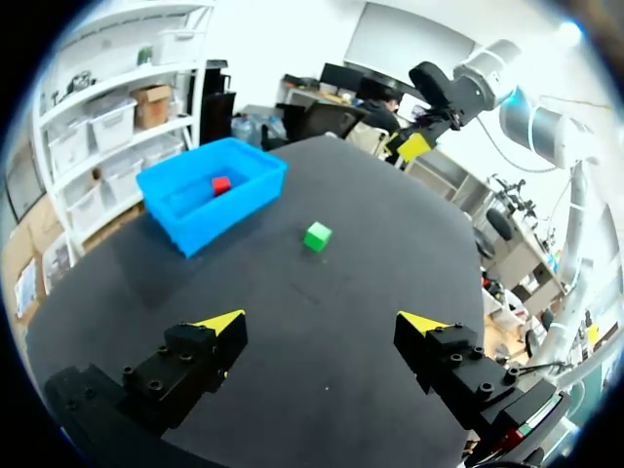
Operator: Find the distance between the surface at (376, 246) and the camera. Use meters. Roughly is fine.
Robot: Around 0.38 m
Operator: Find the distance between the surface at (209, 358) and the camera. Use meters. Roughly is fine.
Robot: Around 0.06 m
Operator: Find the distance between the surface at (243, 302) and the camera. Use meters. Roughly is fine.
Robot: Around 0.23 m
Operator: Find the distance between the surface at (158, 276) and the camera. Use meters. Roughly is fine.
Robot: Around 0.21 m
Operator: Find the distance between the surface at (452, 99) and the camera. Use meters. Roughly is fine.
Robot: Around 0.19 m
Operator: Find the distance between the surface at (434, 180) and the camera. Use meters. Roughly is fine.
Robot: Around 2.38 m
